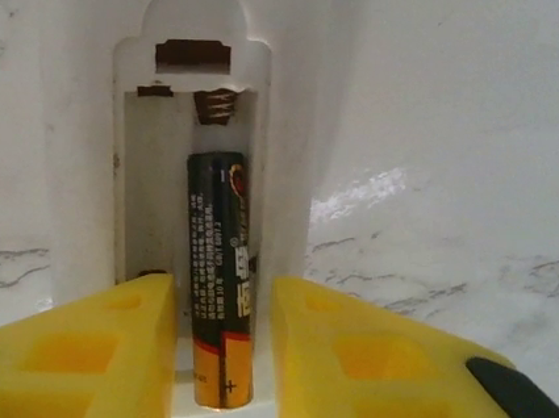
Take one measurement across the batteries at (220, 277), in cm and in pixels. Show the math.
True size ≈ 4.6 cm
Endpoints: (217, 151), (225, 408)
Size in pixels = √((225 − 217)² + (408 − 151)²) = 257 px
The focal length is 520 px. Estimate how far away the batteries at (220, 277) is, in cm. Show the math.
Depth = focal length × true size ÷ size in pixels = 520 × 4.6 ÷ 257 = 9.3 cm
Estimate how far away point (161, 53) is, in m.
0.081
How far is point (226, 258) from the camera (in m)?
0.089
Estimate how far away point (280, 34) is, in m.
0.083
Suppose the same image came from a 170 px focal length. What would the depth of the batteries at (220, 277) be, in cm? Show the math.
Depth = focal length × true size ÷ size in pixels = 170 × 4.6 ÷ 257 = 3.0 cm
